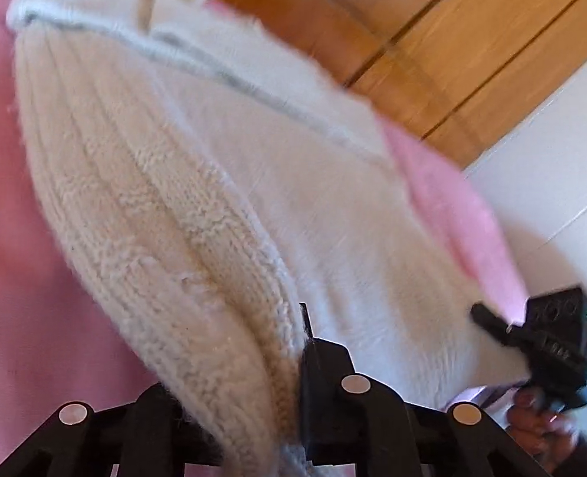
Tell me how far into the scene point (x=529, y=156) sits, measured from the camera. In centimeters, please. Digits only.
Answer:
110
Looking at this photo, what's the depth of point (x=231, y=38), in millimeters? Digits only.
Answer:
334
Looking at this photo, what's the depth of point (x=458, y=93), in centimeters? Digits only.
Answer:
87
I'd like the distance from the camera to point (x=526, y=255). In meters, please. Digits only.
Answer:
1.12
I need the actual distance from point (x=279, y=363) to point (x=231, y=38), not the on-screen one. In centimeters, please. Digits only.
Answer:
34
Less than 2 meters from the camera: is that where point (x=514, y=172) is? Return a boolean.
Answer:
True
